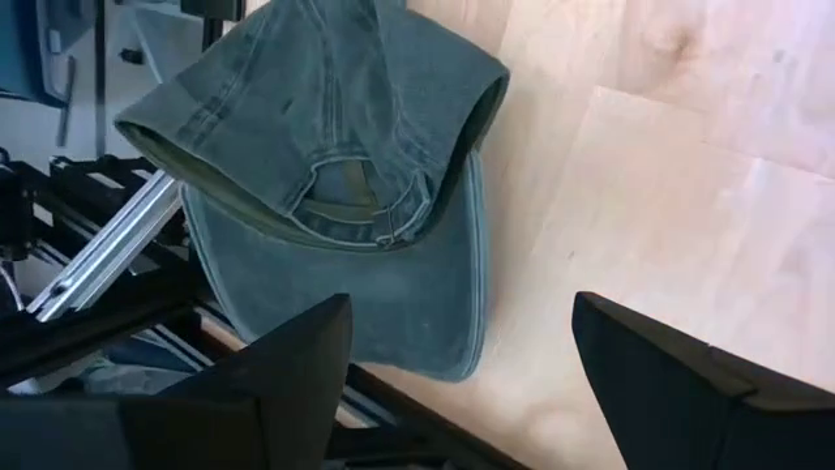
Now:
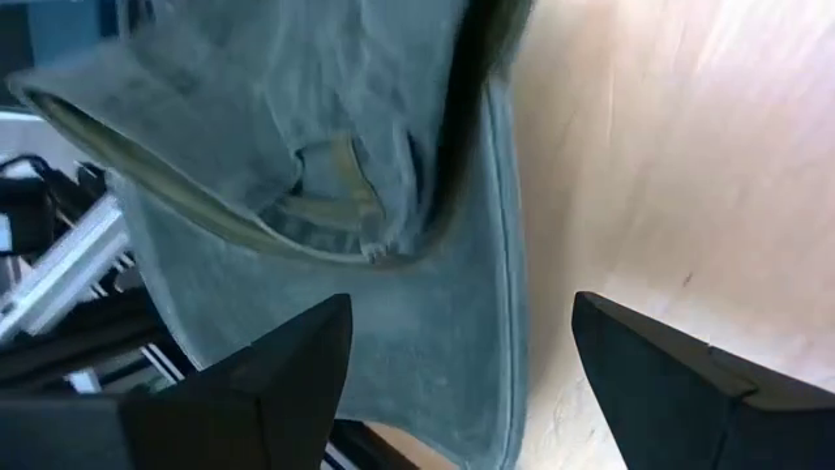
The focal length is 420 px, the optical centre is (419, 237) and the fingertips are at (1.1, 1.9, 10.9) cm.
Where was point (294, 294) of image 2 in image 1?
[314, 271]
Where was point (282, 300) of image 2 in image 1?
[304, 276]
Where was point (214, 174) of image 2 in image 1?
[262, 185]
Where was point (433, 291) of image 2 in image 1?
[423, 264]
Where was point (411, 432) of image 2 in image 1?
[399, 366]
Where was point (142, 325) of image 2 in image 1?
[169, 301]
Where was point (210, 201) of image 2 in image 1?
[257, 203]
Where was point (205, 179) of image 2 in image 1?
[257, 189]
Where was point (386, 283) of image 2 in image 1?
[387, 261]
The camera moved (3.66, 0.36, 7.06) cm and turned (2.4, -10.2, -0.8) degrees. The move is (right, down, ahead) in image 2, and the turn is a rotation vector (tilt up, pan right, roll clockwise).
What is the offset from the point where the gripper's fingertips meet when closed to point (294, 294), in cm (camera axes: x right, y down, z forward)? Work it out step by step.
In image 1: (314, 271)
Lens distortion: small
Corrected for the turn = (314, 271) rotated by (-2.4, 10.2, 0.8) degrees = (390, 287)
Disparity in x = 390 − 294 = 96 px
Pixels from centre = 390 − 419 = -29 px
Depth = (focal length × move right − pixels from centre × move ahead) ÷ disparity = (420 × 3.66 − (-29) × 7.06) ÷ 96 = (1537.2 − (-204.74)) ÷ 96 = 1741.94 ÷ 96 = 18.1 cm
Right of the camera = (x − centre x) × depth ÷ focal length = (294 − 419) × 18.1 ÷ 420 = -5.4 cm
Down from the camera = (y − centre y) × depth ÷ focal length = (294 − 237) × 18.1 ÷ 420 = 2.5 cm
From the fingertips = (right, down, depth) − fingertips = (-5.4, 2.5, 18.1) − (1.1, 1.9, 10.9) = (-6.5, 0.6, 7.2) cm
Between the fingers? no
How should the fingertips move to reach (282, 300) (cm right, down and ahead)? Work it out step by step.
In image 1: (304, 276)
Lens distortion: small
Corrected for the turn = (304, 276) rotated by (-2.4, 10.2, 0.8) degrees = (380, 291)
Disparity in x = 380 − 282 = 98 px
Pixels from centre = 380 − 419 = -39 px
Depth = (focal length × move right − pixels from centre × move ahead) ÷ disparity = (420 × 3.66 − (-39) × 7.06) ÷ 98 = (1537.2 − (-275.34)) ÷ 98 = 1812.54 ÷ 98 = 18.5 cm
Right of the camera = (x − centre x) × depth ÷ focal length = (282 − 419) × 18.5 ÷ 420 = -6.0 cm
Down from the camera = (y − centre y) × depth ÷ focal length = (300 − 237) × 18.5 ÷ 420 = 2.8 cm
From the fingertips = (right, down, depth) − fingertips = (-6.0, 2.8, 18.5) − (1.1, 1.9, 10.9) = (-7.1, 0.9, 7.6) cm
Between the fingers? no
